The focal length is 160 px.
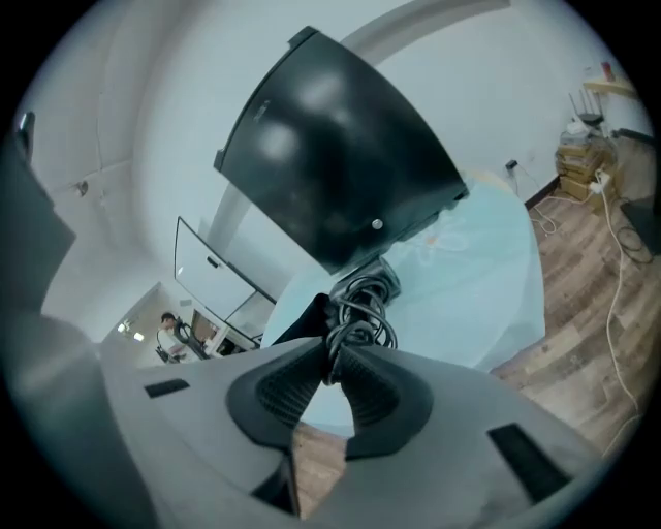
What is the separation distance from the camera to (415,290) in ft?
0.76

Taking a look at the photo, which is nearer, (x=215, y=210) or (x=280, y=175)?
(x=280, y=175)

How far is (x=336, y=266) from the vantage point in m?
0.42

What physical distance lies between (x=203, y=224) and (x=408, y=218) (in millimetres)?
1483

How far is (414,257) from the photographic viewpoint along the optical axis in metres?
0.28

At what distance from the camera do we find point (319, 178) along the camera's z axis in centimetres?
29.0

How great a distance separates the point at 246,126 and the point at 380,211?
0.34 meters

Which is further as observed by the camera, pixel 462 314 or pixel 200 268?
pixel 200 268

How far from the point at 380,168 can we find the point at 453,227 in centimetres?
17.3

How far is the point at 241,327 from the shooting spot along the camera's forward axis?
254.1cm

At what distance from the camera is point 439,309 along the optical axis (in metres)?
0.18

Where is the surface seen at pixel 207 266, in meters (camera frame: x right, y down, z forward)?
(-1.075, 0.029, 1.142)

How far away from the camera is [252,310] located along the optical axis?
2010 mm

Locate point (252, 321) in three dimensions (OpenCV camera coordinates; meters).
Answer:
(-1.260, 0.946, 2.253)

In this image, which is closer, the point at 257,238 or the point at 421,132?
the point at 421,132

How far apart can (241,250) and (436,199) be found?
1541 millimetres

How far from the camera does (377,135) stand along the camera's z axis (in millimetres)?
223

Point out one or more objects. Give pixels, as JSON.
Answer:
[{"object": "cord", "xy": [355, 316]}]
